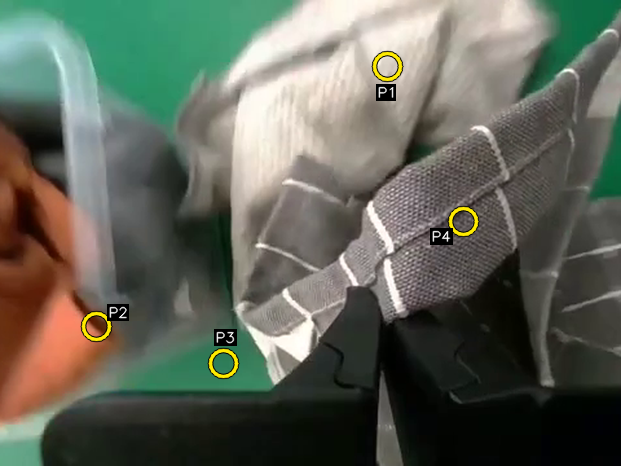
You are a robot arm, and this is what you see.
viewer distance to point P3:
32 cm
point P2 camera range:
18 cm
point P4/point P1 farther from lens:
Point P1
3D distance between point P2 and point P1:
21 cm
